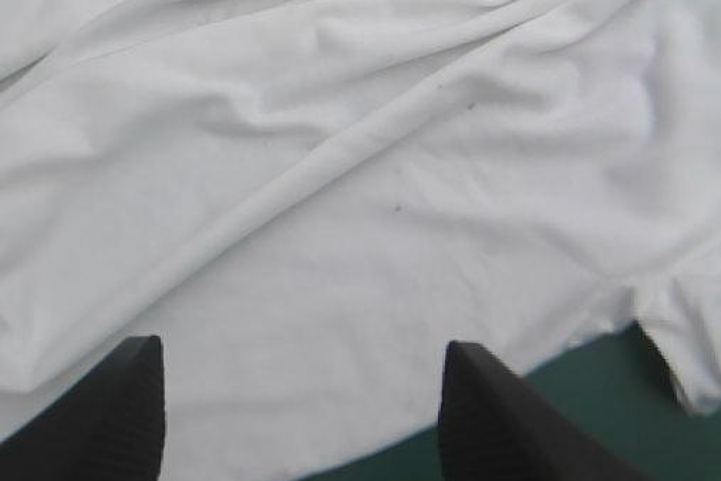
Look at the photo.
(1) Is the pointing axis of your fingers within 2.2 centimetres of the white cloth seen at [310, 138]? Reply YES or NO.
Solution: YES.
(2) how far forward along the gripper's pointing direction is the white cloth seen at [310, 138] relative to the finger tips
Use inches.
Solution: 8.0 inches.
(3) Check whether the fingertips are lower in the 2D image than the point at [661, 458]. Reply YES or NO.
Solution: NO.
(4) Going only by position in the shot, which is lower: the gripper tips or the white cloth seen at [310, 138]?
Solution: The gripper tips.
